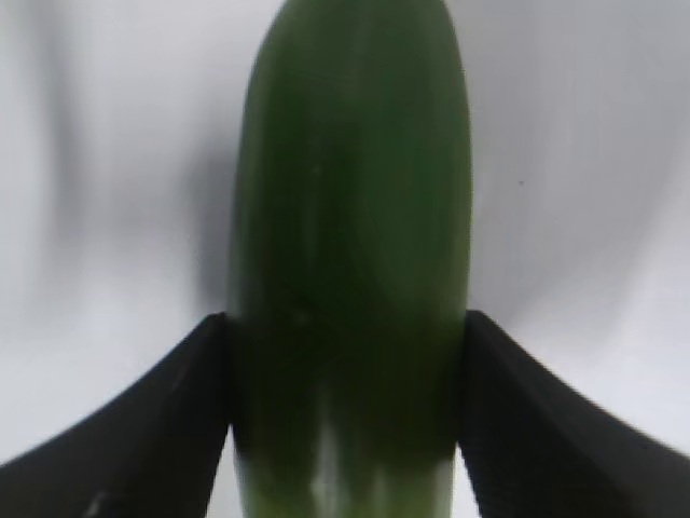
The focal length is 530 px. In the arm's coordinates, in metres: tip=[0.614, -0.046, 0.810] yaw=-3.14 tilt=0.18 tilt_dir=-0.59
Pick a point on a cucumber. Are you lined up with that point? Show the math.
Cucumber: at (349, 270)
Going straight down, the gripper lands at: (342, 350)
Error right in the picture ≈ 0.004 m
Error up in the picture ≈ 0.030 m
Picture right, in the arm's axes = (cos(yaw), sin(yaw)) = (cos(-3.14), sin(-3.14)) = (-1.000, -0.002)
Picture up, in the arm's axes = (-sin(yaw), cos(yaw)) = (0.002, -1.000)
Move = error right × picture right + error up × picture up = 0.004 × (-1.000, -0.002) + 0.030 × (0.002, -1.000) = (-0.004, -0.030) m
Goal = tip + move = (0.614, -0.046) + (-0.004, -0.030) = (0.610, -0.076) m
Distance to move = √((-0.004)² + (-0.030)²) = 0.030 m
Lined up (within 0.02 m)? 0.030 ≥ 0.02, so no
